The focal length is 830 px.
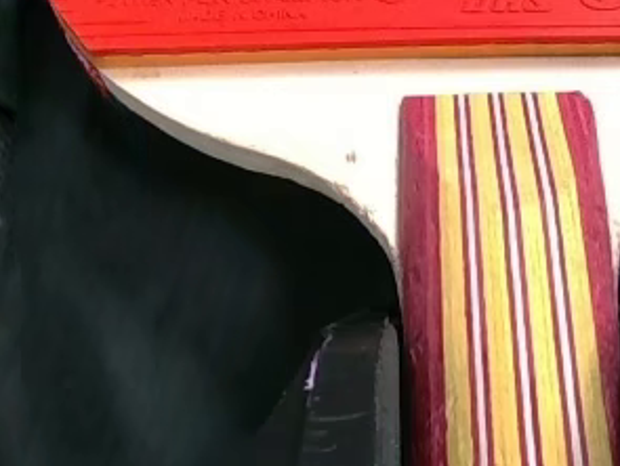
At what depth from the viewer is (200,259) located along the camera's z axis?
124 millimetres

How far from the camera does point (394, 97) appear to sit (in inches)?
4.28

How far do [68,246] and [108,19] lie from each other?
1.31 inches

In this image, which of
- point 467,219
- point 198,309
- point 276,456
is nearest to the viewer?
point 276,456

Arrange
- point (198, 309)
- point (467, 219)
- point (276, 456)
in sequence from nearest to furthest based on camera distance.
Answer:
1. point (276, 456)
2. point (467, 219)
3. point (198, 309)

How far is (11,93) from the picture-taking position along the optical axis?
135 millimetres

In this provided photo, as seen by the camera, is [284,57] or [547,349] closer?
[547,349]

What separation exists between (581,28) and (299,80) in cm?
3.8

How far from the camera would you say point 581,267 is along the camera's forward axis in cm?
8.6

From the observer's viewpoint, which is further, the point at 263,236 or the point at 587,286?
the point at 263,236

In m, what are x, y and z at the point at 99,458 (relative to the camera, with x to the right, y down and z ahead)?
(-0.027, 0.030, 0.114)

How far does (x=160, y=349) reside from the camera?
0.119 meters

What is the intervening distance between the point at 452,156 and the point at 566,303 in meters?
0.023

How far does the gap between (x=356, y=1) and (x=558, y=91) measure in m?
0.030

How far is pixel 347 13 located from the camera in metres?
0.112

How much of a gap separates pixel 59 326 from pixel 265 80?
4.5cm

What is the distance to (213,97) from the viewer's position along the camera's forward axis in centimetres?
11.3

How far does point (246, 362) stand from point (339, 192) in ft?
0.095

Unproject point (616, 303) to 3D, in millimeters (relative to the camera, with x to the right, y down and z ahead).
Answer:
(33, 8, 86)

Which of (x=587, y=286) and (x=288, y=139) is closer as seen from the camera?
(x=587, y=286)

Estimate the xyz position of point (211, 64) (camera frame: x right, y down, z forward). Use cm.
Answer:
(-1.3, -2.3, 11.4)

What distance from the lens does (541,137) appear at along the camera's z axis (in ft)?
0.317

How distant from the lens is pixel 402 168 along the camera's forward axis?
0.331ft
